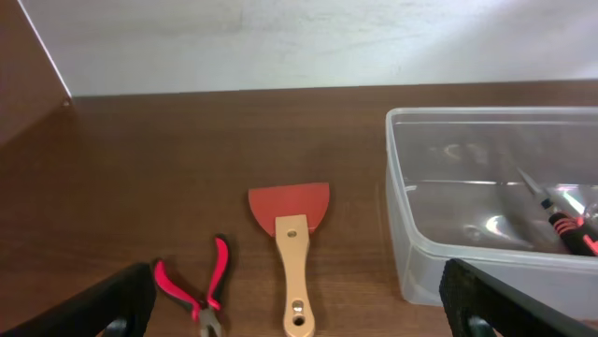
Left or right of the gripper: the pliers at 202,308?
left
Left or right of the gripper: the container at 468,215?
right
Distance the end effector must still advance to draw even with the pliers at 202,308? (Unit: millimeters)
113
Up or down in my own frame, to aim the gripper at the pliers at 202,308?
down
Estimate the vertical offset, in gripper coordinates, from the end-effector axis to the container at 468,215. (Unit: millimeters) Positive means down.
121
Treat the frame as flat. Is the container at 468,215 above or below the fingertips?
above
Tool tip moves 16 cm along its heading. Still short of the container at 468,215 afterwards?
yes
